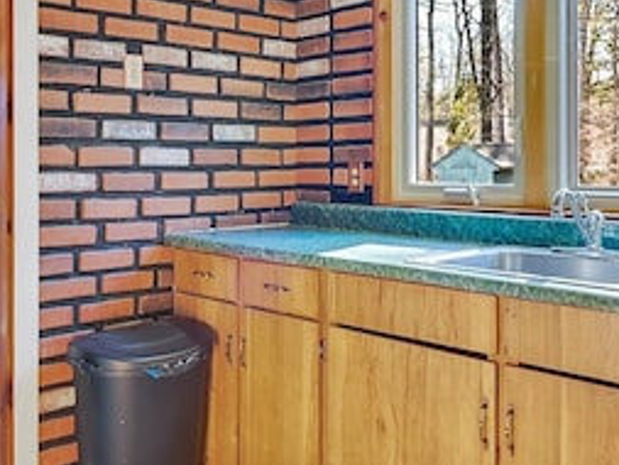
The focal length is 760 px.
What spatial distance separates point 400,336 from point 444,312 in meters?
0.17

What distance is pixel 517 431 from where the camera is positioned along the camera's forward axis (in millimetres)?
1883

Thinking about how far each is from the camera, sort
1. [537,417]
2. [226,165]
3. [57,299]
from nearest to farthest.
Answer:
[537,417] → [57,299] → [226,165]

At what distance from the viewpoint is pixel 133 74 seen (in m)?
2.74

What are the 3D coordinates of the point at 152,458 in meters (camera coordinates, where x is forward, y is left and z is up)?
(2.46, 0.50, -0.72)

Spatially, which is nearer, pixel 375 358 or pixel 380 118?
pixel 375 358

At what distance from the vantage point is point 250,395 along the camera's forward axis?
261cm

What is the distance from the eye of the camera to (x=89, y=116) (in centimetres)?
263

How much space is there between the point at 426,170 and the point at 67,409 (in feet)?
5.21

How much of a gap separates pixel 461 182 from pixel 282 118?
883 millimetres

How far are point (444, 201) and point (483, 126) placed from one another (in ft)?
1.03

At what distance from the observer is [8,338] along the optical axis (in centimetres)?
251

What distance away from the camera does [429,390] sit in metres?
2.07

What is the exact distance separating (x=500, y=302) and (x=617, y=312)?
0.31m

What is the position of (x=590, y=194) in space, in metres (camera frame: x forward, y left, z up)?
(2.45, -0.90, 0.13)

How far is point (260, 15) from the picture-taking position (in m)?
3.17

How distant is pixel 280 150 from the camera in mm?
3283

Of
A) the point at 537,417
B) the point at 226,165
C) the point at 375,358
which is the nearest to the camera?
the point at 537,417

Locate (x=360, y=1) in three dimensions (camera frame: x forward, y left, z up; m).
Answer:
(3.05, -0.21, 0.94)

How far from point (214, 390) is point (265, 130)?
43.5 inches

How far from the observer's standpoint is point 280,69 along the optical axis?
3.26m

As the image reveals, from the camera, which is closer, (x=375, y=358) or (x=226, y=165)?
(x=375, y=358)

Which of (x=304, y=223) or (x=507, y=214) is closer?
(x=507, y=214)
